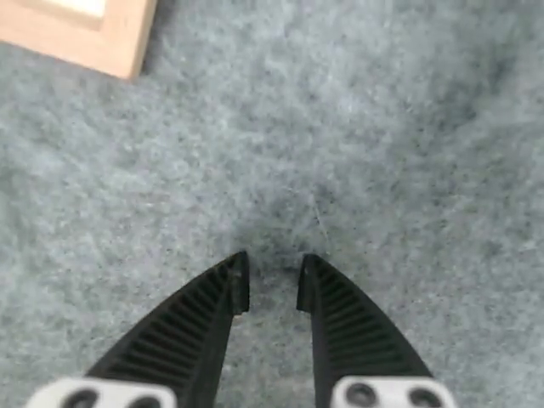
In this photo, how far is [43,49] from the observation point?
0.09 meters

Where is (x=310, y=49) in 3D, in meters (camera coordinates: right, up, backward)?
(0.008, 0.043, -0.106)

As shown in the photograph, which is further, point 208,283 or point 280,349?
point 280,349

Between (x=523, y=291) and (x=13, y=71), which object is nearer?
(x=13, y=71)

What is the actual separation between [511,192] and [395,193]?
0.04 m

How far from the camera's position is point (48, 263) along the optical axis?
116mm

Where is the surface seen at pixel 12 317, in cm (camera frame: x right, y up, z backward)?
(-8.4, -3.5, -11.9)

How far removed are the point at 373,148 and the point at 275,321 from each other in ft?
0.21

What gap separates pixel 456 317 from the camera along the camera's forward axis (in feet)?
0.42

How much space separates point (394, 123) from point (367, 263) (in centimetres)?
4.4

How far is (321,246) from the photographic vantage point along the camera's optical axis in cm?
12.0

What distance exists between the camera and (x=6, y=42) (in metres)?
0.10

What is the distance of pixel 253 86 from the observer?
107 millimetres

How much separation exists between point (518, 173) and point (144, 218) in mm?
114

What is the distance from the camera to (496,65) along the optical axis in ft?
0.36

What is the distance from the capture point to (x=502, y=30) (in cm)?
10.7

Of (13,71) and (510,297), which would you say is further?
(510,297)

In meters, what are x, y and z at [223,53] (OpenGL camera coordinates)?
(-0.016, 0.041, -0.105)

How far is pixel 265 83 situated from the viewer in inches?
4.23

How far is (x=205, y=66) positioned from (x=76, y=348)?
9.7cm

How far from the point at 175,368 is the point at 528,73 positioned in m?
0.12
